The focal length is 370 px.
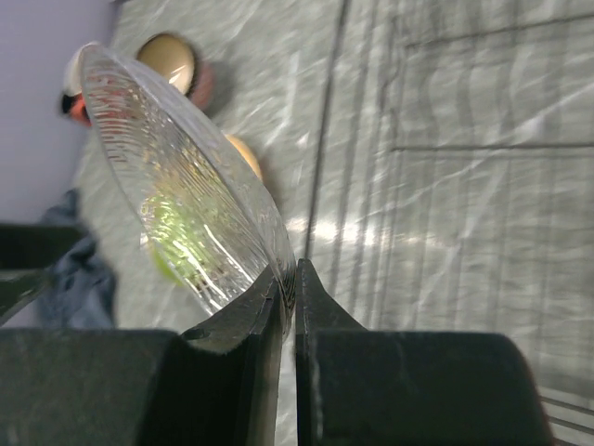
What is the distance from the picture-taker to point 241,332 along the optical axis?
0.247 feet

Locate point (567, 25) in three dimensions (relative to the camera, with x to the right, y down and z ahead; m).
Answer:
(0.230, -0.170, 0.315)

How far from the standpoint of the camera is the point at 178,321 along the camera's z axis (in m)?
0.49

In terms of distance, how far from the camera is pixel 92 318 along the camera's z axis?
1.801 feet

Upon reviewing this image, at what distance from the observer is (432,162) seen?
1.162 feet

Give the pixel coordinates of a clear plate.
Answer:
(176, 177)

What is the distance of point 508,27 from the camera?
341mm

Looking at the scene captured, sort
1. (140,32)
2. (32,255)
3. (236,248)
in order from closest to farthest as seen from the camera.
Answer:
(236,248) → (32,255) → (140,32)

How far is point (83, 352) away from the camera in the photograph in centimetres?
3.3

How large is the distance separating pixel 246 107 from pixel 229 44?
0.12 meters

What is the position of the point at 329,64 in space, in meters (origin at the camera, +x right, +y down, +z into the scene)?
(0.030, -0.188, 0.438)

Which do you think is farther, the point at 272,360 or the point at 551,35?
the point at 551,35

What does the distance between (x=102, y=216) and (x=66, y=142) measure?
21.5 cm

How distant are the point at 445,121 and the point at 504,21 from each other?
0.349 feet

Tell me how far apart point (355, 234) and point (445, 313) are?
0.11 m

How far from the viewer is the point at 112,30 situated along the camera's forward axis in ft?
2.52

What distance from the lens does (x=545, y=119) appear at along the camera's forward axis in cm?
31.1

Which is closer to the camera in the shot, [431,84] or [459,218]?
[459,218]
